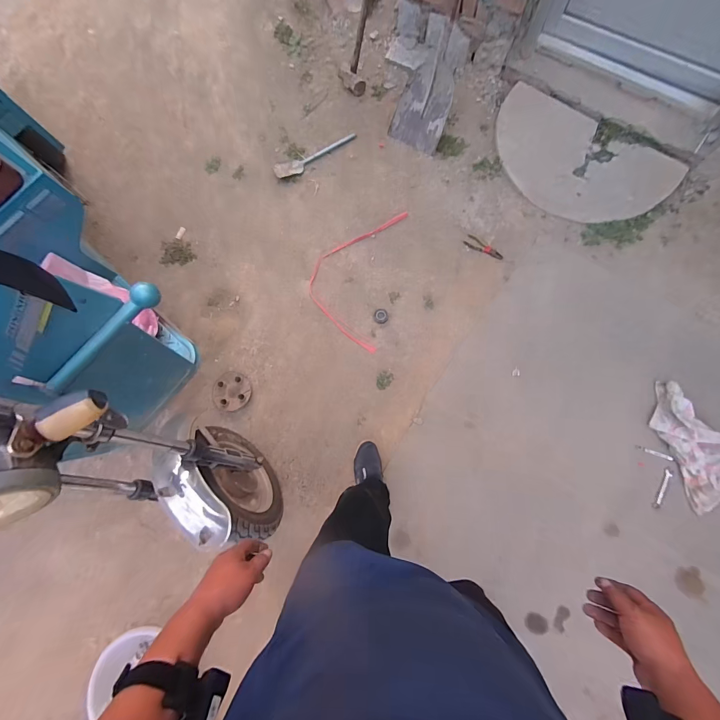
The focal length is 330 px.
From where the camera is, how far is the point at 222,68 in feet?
4.879

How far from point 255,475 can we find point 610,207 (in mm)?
1742

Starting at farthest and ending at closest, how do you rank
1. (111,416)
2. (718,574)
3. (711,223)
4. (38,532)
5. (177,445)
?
(711,223) → (38,532) → (718,574) → (177,445) → (111,416)

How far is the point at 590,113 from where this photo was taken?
139.4 cm

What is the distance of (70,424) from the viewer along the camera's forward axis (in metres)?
0.485

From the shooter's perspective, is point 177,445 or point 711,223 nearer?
point 177,445

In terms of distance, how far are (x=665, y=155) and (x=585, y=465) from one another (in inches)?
51.99

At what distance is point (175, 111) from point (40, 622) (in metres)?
2.148

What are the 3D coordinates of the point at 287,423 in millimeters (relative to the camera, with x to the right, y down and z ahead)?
(-284, 249, 1274)

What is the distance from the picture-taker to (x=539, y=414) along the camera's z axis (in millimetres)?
1312

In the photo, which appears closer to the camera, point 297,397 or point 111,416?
point 111,416

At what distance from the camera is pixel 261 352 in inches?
52.09

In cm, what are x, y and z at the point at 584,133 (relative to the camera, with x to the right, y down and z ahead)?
(96.7, -97.4, 140.8)

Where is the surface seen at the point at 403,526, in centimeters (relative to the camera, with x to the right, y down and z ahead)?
(15.3, 58.9, 115.2)

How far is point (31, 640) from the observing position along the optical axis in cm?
119.5

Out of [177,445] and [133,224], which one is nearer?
[177,445]

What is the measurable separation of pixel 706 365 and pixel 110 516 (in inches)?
89.02

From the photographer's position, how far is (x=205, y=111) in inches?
58.28

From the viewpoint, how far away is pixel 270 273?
4.532 feet

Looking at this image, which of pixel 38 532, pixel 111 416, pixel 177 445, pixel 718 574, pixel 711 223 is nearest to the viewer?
pixel 111 416

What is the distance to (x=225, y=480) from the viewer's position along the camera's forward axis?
0.988 meters

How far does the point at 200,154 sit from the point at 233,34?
0.581 m

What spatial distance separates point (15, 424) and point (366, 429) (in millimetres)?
940
